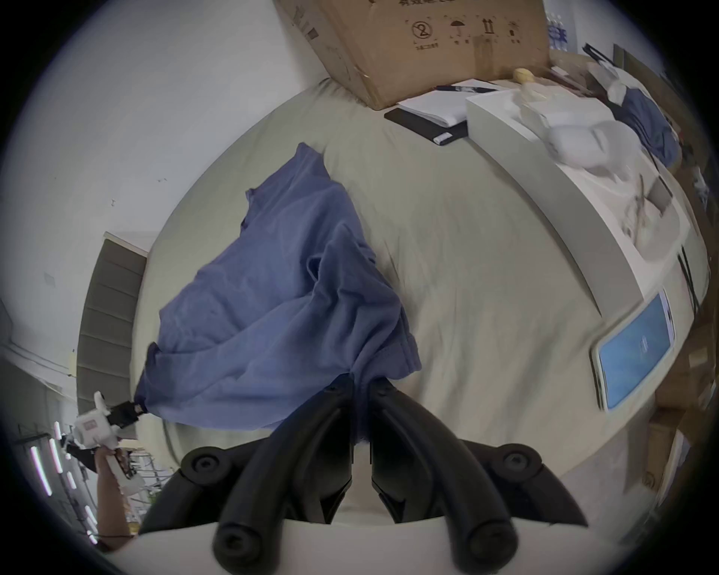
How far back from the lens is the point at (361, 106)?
0.357m
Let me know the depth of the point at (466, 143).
0.221m
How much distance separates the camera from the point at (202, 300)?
0.276m
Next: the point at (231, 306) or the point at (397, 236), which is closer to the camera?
The point at (397, 236)
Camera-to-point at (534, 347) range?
0.135m
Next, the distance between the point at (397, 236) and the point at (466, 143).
0.174m
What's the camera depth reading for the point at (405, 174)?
0.240m
